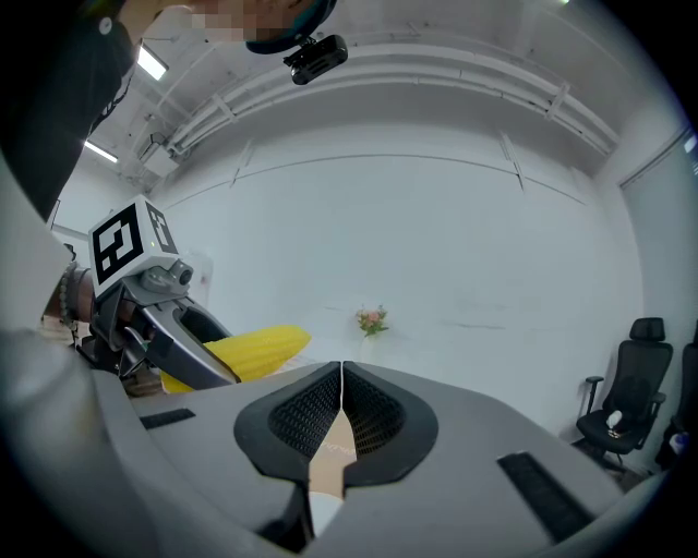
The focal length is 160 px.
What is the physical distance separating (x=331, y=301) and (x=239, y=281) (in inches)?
27.33

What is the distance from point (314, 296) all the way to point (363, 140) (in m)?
1.13

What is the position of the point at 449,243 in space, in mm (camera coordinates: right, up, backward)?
(528, 191, -758)

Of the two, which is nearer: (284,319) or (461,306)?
(461,306)

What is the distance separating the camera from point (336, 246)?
0.90m

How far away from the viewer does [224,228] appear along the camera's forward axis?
1.15 meters

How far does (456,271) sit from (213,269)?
1.68m

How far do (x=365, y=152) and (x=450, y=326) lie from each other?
117.3cm

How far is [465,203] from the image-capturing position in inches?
29.87

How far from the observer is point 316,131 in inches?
42.44

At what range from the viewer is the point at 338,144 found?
1.00 metres

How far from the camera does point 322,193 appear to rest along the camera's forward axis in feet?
3.16

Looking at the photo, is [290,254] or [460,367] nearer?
[460,367]

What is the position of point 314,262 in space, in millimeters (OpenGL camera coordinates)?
(-182, 105, -914)

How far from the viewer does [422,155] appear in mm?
849

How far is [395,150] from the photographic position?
0.89m

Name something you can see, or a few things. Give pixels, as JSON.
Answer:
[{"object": "cob", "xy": [240, 352]}]

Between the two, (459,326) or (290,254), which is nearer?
(459,326)
